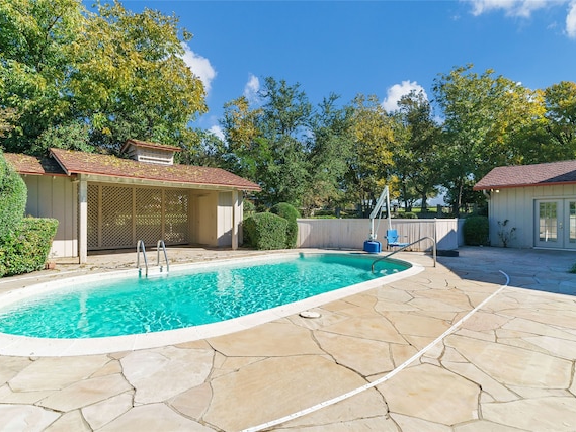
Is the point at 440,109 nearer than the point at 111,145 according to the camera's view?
No

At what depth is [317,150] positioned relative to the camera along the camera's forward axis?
20.5 m

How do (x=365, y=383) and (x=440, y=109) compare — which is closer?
(x=365, y=383)

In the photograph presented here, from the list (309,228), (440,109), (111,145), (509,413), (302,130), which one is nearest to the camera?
(509,413)

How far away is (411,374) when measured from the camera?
2.66m

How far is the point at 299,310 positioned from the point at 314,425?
2403mm

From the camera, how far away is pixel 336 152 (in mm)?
20577

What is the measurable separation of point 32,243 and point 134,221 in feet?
19.8

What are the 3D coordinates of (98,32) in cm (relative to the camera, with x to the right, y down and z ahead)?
(-992, -959, 1555)

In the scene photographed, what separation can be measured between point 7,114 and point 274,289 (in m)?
13.4

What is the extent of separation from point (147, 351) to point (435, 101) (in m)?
27.5

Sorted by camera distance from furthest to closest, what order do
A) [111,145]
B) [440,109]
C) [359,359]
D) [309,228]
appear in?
[440,109] > [111,145] > [309,228] > [359,359]

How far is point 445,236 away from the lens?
12.1 m

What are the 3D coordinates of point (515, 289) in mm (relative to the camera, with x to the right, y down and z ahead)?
(4262, 1385, 5774)

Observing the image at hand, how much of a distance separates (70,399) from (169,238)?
12.7 m

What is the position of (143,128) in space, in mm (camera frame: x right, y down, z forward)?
(-8600, -5164, 17687)

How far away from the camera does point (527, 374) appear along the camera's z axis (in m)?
2.69

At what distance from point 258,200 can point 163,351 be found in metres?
17.0

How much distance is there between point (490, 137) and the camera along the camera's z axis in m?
21.1

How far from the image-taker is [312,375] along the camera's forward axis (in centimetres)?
262

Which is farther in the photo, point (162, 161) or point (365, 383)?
point (162, 161)

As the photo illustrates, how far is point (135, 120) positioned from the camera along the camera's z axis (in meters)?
17.6

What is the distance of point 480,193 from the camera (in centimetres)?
2298
